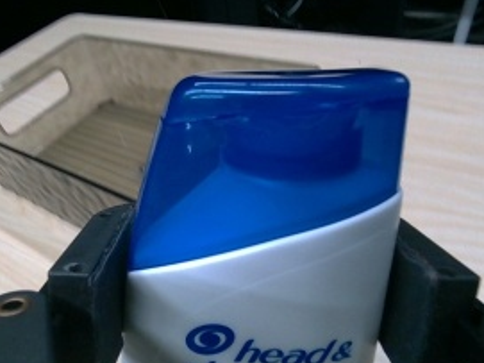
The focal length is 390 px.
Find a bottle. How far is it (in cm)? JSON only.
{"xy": [265, 231], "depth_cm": 7.1}
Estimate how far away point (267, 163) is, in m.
0.070
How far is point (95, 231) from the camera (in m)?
0.084
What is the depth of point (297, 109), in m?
0.068
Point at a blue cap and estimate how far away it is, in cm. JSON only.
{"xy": [277, 152], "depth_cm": 7.0}
